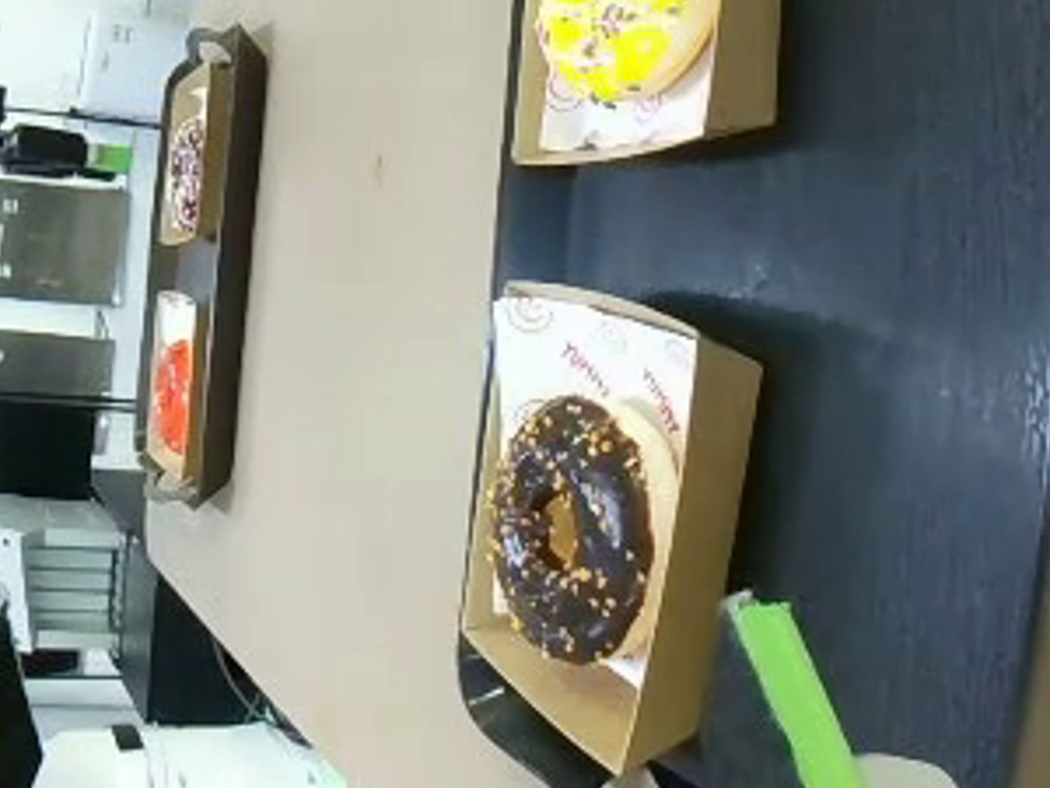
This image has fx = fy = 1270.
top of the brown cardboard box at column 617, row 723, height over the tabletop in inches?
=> 1.5
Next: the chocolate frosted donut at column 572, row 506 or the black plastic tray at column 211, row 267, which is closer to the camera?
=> chocolate frosted donut
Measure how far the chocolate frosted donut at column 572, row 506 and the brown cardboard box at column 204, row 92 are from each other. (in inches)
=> 25.6
